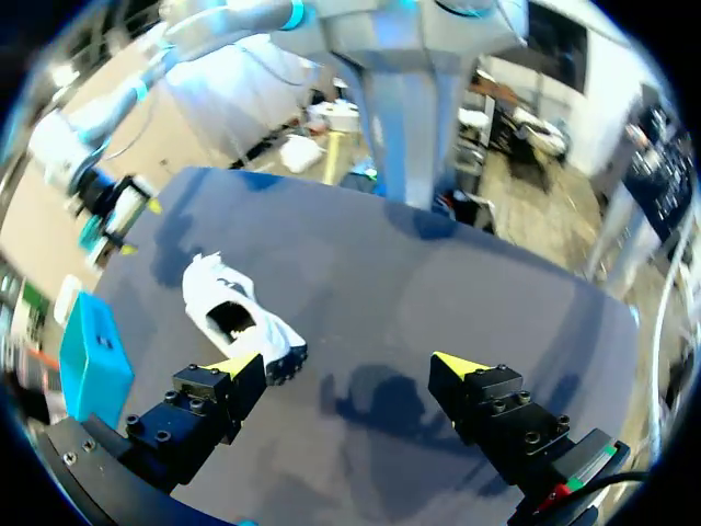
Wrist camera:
- depth of the spot at [275, 110]: 210.2 cm
- additional distance the spot at [490, 304] beyond the spot at [355, 419]: 4.8 cm
- less depth (the spot at [354, 412] vs the spot at [395, 315]): the spot at [354, 412]
- the spot at [423, 439] depth estimate: 22.7 cm
